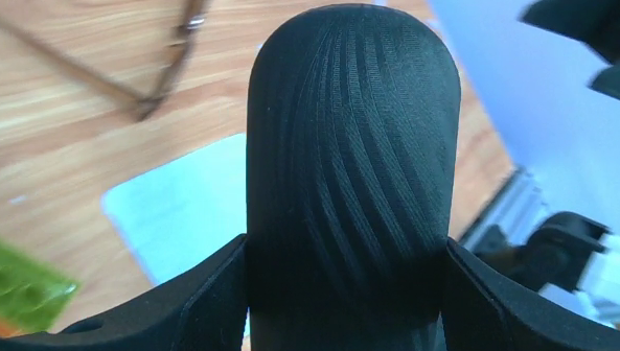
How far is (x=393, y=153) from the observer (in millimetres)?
111

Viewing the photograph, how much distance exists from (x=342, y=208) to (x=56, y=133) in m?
0.257

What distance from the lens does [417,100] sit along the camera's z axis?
0.111m

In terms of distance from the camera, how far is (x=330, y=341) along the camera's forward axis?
0.118 m

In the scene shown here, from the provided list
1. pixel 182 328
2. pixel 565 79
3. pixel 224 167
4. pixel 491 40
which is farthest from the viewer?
pixel 491 40

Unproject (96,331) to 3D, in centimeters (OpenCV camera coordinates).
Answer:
(-3.3, 2.4, 7.1)

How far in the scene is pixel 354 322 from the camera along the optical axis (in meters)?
0.116

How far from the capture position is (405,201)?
11.3cm

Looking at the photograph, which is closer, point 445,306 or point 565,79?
point 445,306

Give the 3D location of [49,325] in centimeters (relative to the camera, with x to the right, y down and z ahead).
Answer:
(-13.3, 7.7, 23.8)

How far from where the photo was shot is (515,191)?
27.88 inches

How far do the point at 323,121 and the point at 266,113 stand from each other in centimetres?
1.6

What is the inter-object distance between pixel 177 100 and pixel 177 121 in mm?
19

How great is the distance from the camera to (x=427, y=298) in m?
0.121

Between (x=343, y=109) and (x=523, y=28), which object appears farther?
(x=523, y=28)

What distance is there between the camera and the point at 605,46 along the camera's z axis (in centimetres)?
34.9

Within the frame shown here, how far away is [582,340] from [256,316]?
0.089 metres

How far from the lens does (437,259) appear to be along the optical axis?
12.1cm

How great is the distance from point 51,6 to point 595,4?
40.6 centimetres

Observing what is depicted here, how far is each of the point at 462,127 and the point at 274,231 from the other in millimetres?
598

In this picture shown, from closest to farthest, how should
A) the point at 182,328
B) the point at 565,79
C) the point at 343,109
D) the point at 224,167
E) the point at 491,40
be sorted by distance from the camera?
the point at 182,328
the point at 343,109
the point at 224,167
the point at 565,79
the point at 491,40

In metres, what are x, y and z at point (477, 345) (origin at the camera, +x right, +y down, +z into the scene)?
(0.037, 0.038, 0.096)

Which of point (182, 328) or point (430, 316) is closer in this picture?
point (182, 328)
